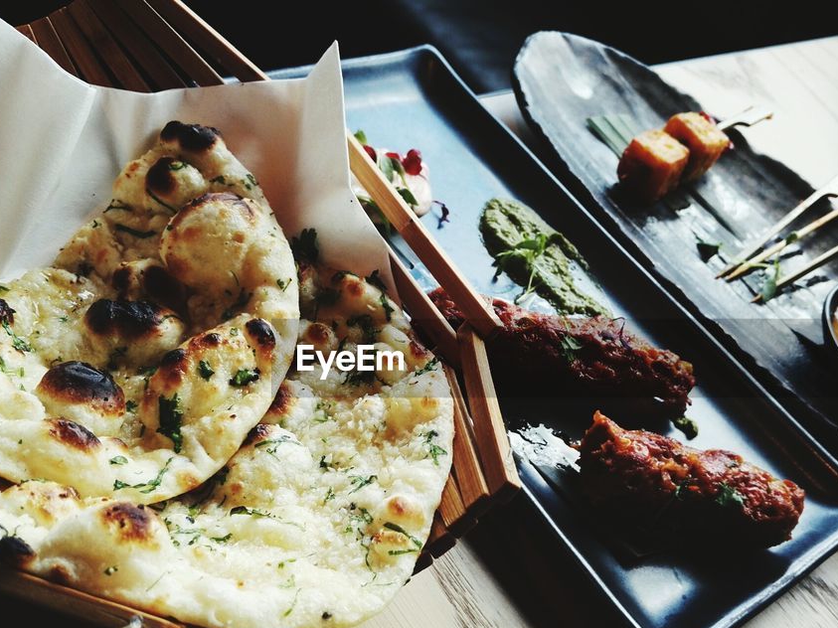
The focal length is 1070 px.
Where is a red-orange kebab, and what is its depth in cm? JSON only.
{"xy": [581, 356], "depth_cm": 41.8}
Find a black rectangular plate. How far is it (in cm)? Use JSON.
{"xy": [651, 312], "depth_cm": 47.7}
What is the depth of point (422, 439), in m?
0.308
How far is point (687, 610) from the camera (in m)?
0.364
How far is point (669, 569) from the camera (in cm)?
37.3
